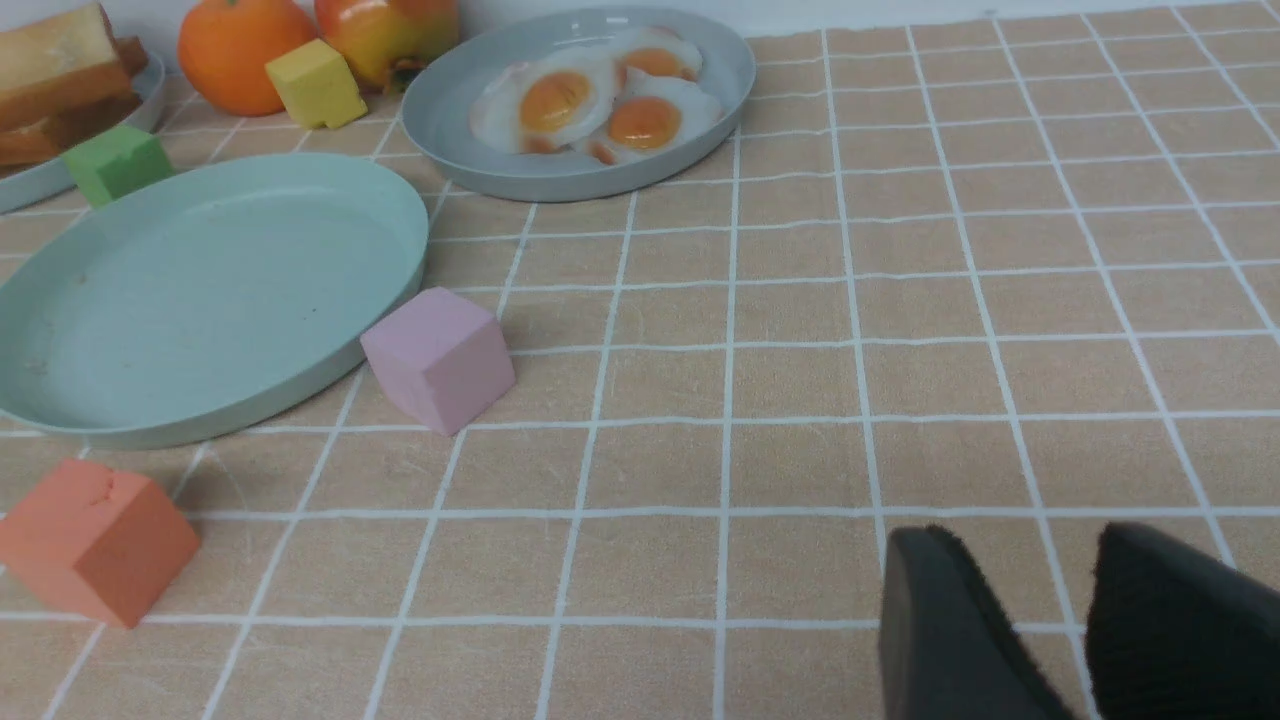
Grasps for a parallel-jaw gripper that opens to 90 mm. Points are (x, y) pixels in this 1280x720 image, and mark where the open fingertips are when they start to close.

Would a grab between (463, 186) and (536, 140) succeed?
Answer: No

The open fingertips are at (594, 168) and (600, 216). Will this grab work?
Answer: Yes

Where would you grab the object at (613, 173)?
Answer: [[579, 227], [616, 159]]

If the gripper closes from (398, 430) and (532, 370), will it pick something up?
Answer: Yes

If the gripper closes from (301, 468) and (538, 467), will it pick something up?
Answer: No

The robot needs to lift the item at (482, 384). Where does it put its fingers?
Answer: [[344, 375], [559, 367]]

